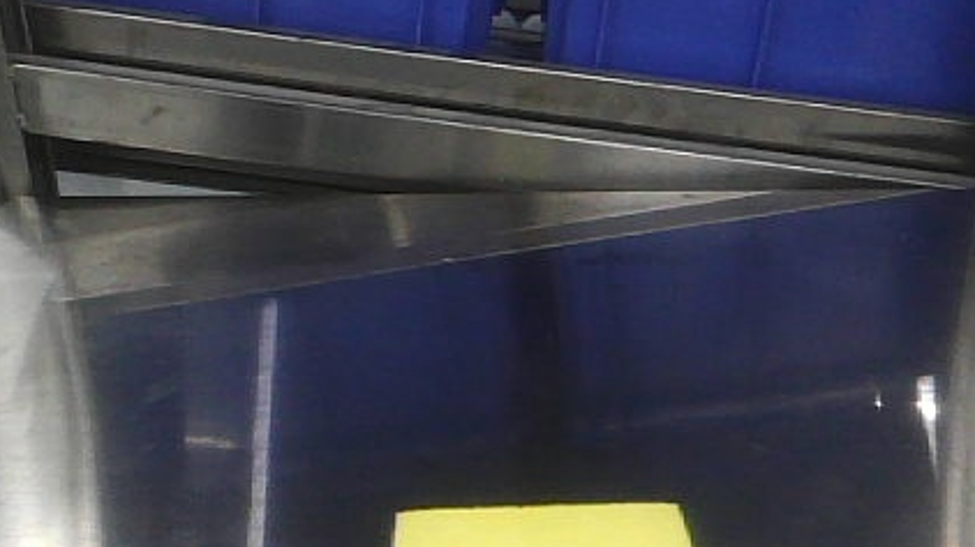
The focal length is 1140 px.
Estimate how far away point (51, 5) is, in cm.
71.0
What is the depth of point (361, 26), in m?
0.710
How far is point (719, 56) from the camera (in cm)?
71.1
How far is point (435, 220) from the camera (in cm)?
67.8
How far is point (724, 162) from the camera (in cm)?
69.4
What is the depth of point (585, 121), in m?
0.695
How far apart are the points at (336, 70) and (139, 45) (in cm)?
11.7
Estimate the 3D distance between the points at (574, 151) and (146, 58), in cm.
26.3
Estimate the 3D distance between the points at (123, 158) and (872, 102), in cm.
48.2
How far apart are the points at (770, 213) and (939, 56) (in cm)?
14.4
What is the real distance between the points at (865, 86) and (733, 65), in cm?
8.4
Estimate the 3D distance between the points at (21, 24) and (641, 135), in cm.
37.2
